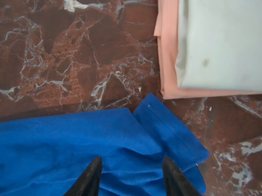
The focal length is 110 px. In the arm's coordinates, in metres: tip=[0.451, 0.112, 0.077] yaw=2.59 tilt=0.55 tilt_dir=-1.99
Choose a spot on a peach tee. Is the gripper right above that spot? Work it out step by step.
Peach tee: pixel (166, 68)
Where the gripper would land: (132, 145)
Offset right in the image: about 0.043 m
Offset up in the image: about 0.090 m
Image right, in the arm's axes = (cos(yaw), sin(yaw)) = (cos(2.59), sin(2.59)) = (-0.852, 0.524)
Image up, in the arm's axes = (-sin(yaw), cos(yaw)) = (-0.524, -0.852)
Move = offset right * image right + offset up * image up = 0.043 * (-0.852, 0.524) + 0.090 * (-0.524, -0.852) = (-0.084, -0.054) m
New position = tip + move = (0.451, 0.112) + (-0.084, -0.054) = (0.367, 0.058) m
Distance to move = sqrt((-0.084)^2 + (-0.054)^2) = 0.100 m
Lined up (within 0.02 m)? 0.100 >= 0.02, so no
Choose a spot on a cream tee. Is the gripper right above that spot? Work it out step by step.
Cream tee: pixel (232, 42)
Where the gripper would land: (132, 145)
Offset right in the image: about 0.101 m
Offset up in the image: about 0.102 m
Image right, in the arm's axes = (cos(yaw), sin(yaw)) = (cos(2.59), sin(2.59)) = (-0.852, 0.524)
Image up, in the arm's axes = (-sin(yaw), cos(yaw)) = (-0.524, -0.852)
Move = offset right * image right + offset up * image up = 0.101 * (-0.852, 0.524) + 0.102 * (-0.524, -0.852) = (-0.140, -0.034) m
New position = tip + move = (0.451, 0.112) + (-0.140, -0.034) = (0.311, 0.078) m
Distance to move = sqrt((-0.140)^2 + (-0.034)^2) = 0.144 m
Lined up (within 0.02 m)? 0.144 >= 0.02, so no
